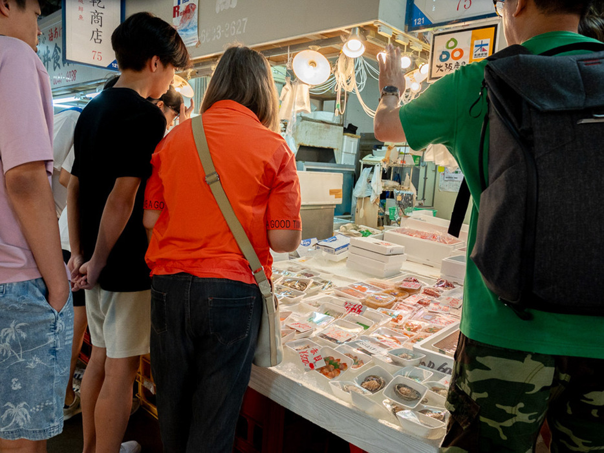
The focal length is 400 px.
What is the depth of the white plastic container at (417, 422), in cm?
133.9
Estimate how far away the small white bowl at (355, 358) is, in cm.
178.7
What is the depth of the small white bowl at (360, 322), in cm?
224.4
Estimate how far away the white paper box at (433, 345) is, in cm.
174.6
